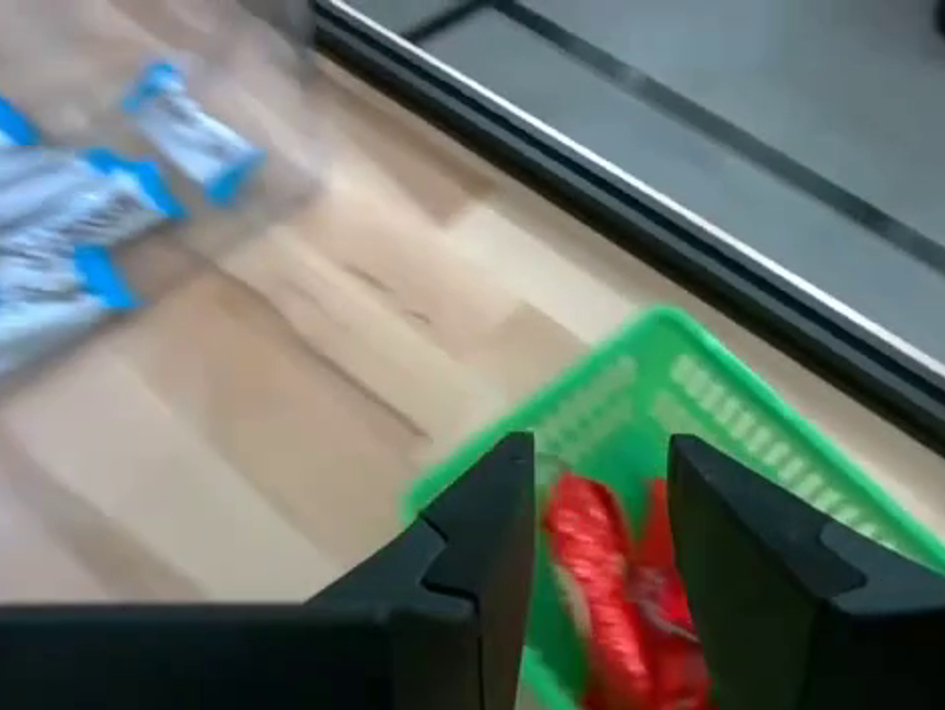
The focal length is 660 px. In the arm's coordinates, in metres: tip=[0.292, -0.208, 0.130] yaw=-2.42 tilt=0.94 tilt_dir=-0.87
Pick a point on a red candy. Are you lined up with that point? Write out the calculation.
Red candy: at (607, 585)
Going straight down, the gripper lands at: (583, 602)
Error right in the picture ≈ 0.007 m
Error up in the picture ≈ 0.005 m
Picture right, in the arm's axes = (cos(yaw), sin(yaw)) = (cos(-2.42), sin(-2.42)) = (-0.751, -0.661)
Picture up, in the arm's axes = (-sin(yaw), cos(yaw)) = (0.661, -0.751)
Move = error right × picture right + error up × picture up = 0.007 × (-0.751, -0.661) + 0.005 × (0.661, -0.751) = (-0.002, -0.008) m
New position = tip + move = (0.292, -0.208) + (-0.002, -0.008) = (0.290, -0.216) m
Distance to move = √((-0.002)² + (-0.008)²) = 0.008 m
Lined up (within 0.02 m)? 0.008 < 0.02, so yes
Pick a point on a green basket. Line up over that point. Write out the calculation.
Green basket: at (760, 436)
Going straight down, the gripper lands at: (583, 602)
Error right in the picture ≈ 0.058 m
Error up in the picture ≈ 0.053 m
Picture right, in the arm's axes = (cos(yaw), sin(yaw)) = (cos(-2.42), sin(-2.42)) = (-0.751, -0.661)
Picture up, in the arm's axes = (-sin(yaw), cos(yaw)) = (0.661, -0.751)
Move = error right × picture right + error up × picture up = 0.058 × (-0.751, -0.661) + 0.053 × (0.661, -0.751) = (-0.009, -0.078) m
New position = tip + move = (0.292, -0.208) + (-0.009, -0.078) = (0.283, -0.286) m
Distance to move = √((-0.009)² + (-0.078)²) = 0.079 m
Lined up to begin with (within 0.02 m)? 0.079 ≥ 0.02, so no
